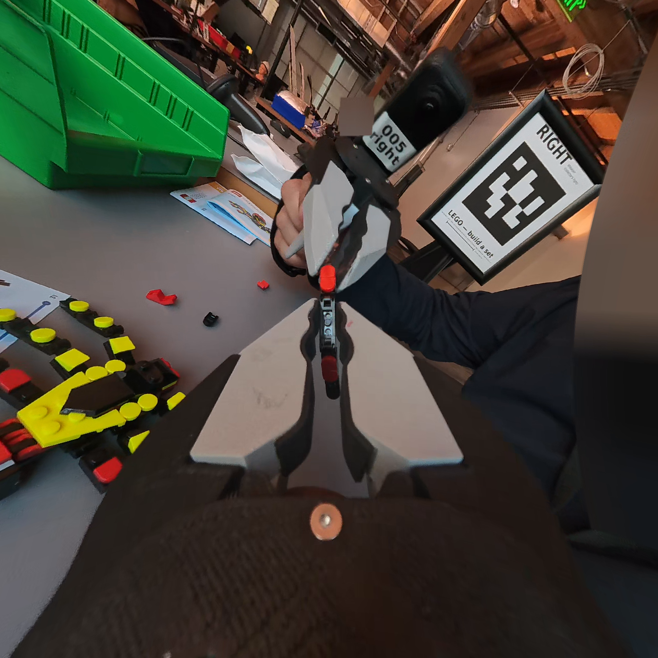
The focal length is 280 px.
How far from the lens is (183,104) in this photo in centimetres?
33.6

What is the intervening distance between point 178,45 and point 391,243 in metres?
4.402

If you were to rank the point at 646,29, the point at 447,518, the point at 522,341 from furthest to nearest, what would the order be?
the point at 646,29 → the point at 522,341 → the point at 447,518

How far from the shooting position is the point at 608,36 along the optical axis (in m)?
2.653

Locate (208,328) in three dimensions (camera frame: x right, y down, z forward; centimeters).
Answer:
(-9.3, 0.0, 21.3)

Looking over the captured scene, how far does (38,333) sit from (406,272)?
382mm

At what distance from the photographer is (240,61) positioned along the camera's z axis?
4269 mm

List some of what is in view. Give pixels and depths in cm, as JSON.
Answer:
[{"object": "green bin", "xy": [89, 99], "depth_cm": 34.9}, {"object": "grey table", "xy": [107, 256], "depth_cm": 20.4}, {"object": "framed sign", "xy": [512, 192], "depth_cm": 61.0}, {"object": "thin black leg segment", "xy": [327, 329], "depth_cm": 13.8}]

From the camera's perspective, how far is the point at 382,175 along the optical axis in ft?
0.802

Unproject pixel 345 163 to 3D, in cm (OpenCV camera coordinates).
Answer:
(1.3, -12.5, 20.9)

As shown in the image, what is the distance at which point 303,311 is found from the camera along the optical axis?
0.119 metres

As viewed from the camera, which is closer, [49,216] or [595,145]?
[49,216]

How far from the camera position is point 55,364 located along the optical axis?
0.125 metres

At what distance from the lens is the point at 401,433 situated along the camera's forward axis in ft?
0.229

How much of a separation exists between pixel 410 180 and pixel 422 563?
9.017ft

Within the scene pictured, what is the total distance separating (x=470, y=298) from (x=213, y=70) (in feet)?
17.656

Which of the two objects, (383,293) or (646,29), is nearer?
(383,293)

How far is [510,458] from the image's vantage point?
64 mm
